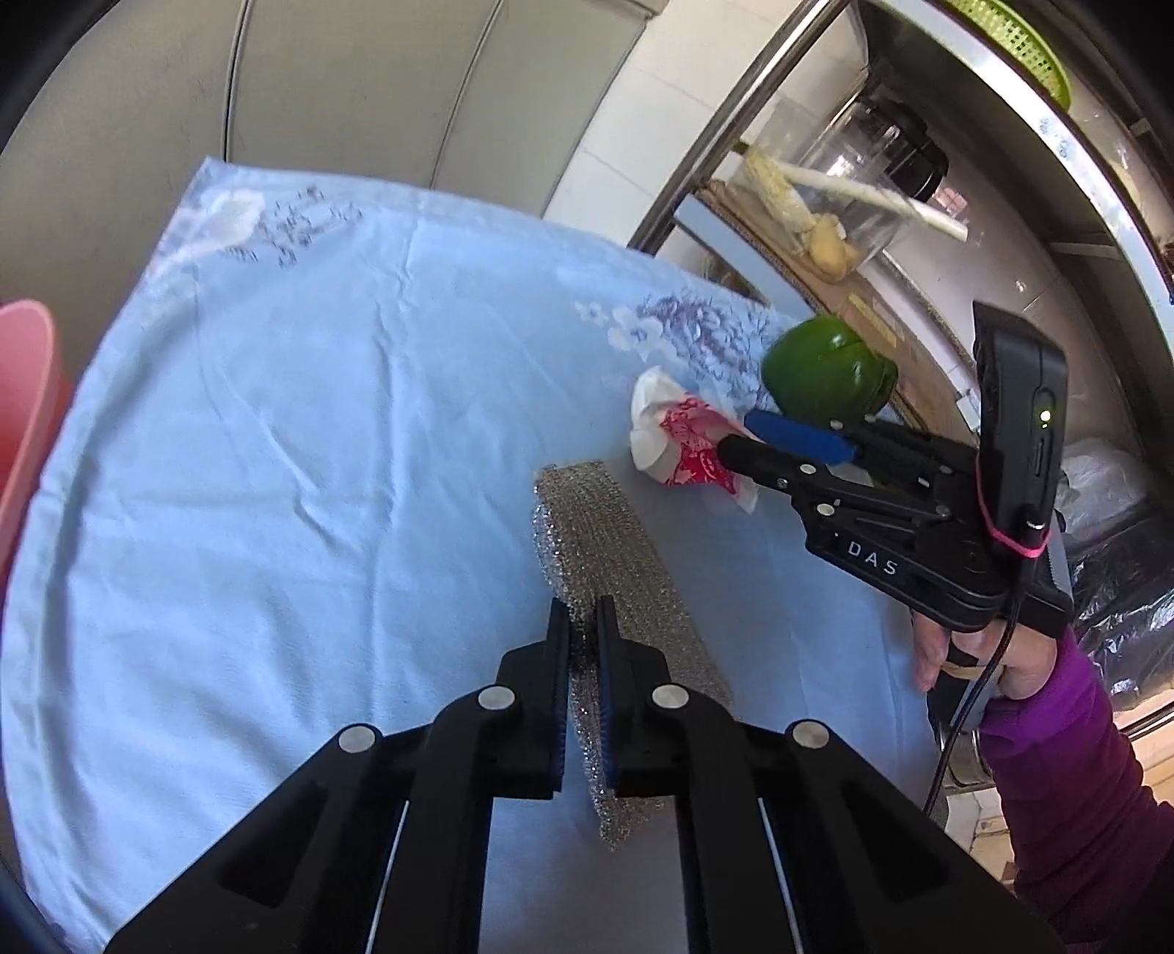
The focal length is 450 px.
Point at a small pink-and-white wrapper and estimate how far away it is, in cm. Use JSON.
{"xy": [674, 439], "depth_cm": 18.8}
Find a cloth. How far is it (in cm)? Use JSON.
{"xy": [279, 541], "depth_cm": 13.1}
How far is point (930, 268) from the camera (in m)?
0.531
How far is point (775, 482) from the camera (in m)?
0.179
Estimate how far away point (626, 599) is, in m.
0.148
